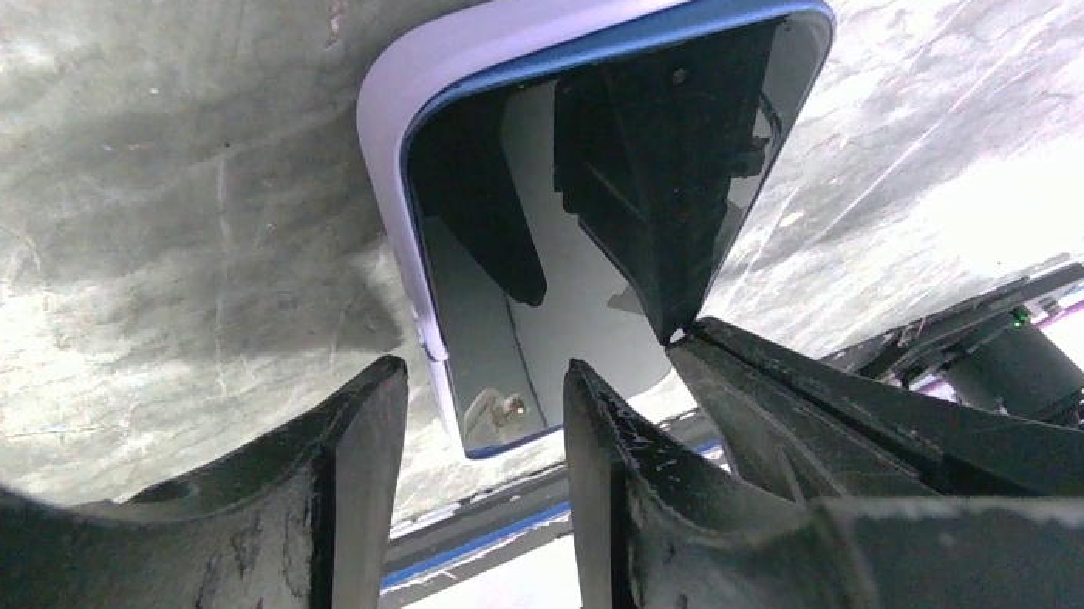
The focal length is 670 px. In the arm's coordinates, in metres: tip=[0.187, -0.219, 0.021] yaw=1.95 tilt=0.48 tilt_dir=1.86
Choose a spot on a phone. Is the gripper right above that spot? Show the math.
Phone: at (577, 115)
Going straight down, the gripper lands at: (478, 360)
Error right in the picture ≈ 0.016 m
Error up in the picture ≈ 0.066 m
Picture right, in the arm's axes = (cos(yaw), sin(yaw)) = (cos(1.95), sin(1.95)) = (-0.370, 0.929)
Picture up, in the arm's axes = (-sin(yaw), cos(yaw)) = (-0.929, -0.370)
Move = error right * picture right + error up * picture up = 0.016 * (-0.370, 0.929) + 0.066 * (-0.929, -0.370) = (-0.067, -0.010) m
Goal = tip + move = (0.187, -0.219) + (-0.067, -0.010) = (0.120, -0.229) m
Distance to move = sqrt((-0.067)^2 + (-0.010)^2) = 0.068 m
Lined up (within 0.02 m)? 0.068 >= 0.02, so no
